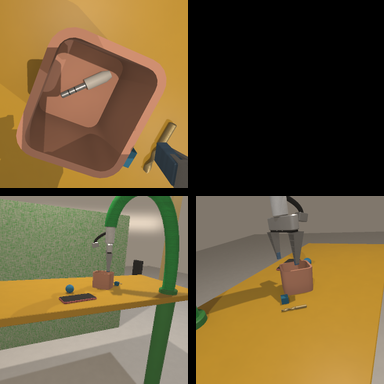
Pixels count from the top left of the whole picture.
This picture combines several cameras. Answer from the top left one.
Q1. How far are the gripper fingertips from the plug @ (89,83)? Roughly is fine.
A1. 9 centimeters from the fingertips.

